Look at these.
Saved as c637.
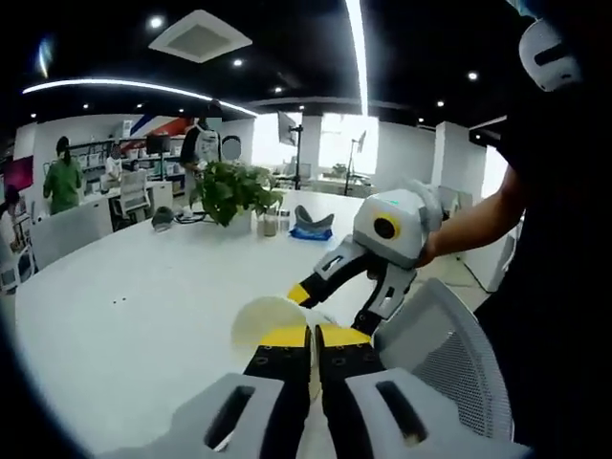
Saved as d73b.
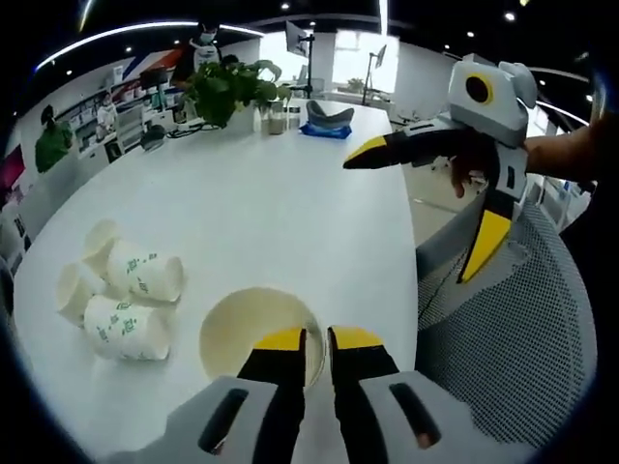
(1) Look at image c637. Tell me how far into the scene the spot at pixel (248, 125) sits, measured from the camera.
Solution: It's 564.8 cm away.
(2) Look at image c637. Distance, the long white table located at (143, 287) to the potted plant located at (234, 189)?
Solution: roughly 48.6 cm
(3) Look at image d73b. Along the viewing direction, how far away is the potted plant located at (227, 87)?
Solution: I'd say 46.6 cm.
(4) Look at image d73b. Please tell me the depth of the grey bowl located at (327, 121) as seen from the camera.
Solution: 61.8 cm.
